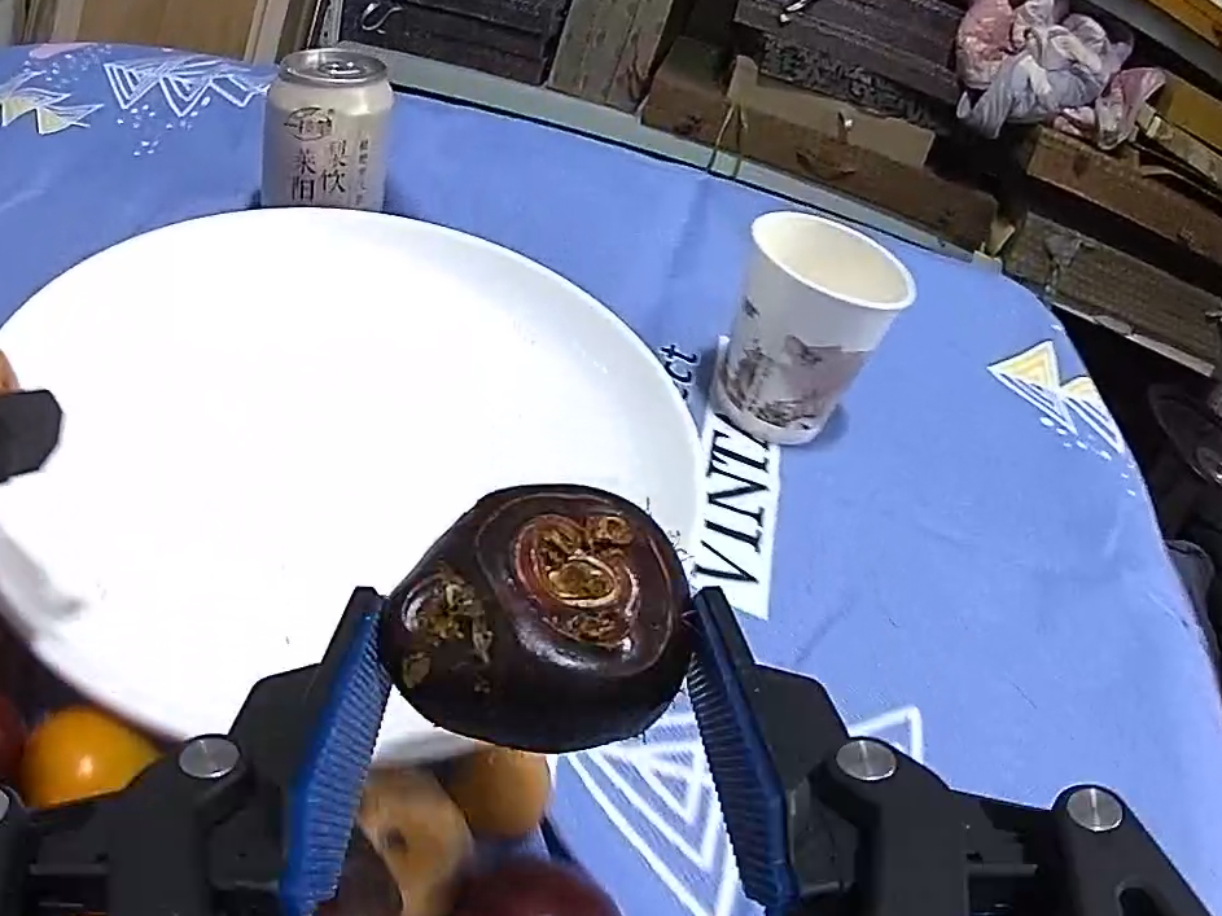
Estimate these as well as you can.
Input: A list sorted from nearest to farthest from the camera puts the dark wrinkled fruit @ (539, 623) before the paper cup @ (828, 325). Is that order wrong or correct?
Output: Correct
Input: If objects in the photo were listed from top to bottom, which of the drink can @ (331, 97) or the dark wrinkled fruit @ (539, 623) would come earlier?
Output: The drink can
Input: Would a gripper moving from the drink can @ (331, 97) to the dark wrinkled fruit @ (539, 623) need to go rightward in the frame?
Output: Yes
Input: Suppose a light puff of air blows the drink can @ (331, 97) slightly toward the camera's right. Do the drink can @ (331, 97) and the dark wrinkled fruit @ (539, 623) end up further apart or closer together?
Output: Closer together
